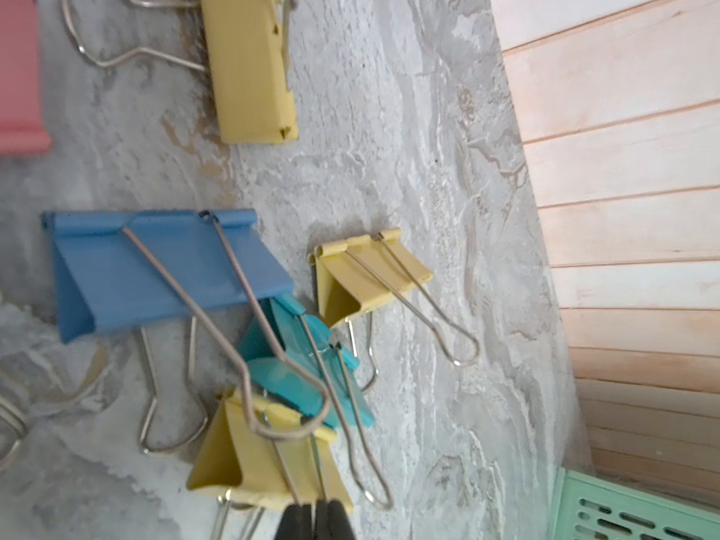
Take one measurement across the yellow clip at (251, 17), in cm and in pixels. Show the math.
True size ≈ 1.9 cm
Endpoints: (204, 24), (278, 14)
Apparent size = sqrt((278 - 204)^2 + (24 - 14)^2) = 75 px
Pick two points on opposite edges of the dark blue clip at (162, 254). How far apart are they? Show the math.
True size ≈ 4.9 cm
Endpoints: (55, 277), (256, 234)
Apparent size = sqrt((256 - 55)^2 + (277 - 234)^2) = 206 px
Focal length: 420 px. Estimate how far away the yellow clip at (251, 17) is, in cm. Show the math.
Distance from the camera = focal length * true size / apparent size = 420 * 1.9 / 75 = 10.6 cm
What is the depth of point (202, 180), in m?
0.11
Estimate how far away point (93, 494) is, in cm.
9.4
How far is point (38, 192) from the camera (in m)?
0.09
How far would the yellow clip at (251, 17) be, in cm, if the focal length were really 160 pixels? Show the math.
Distance from the camera = focal length * true size / apparent size = 160 * 1.9 / 75 = 4.1 cm
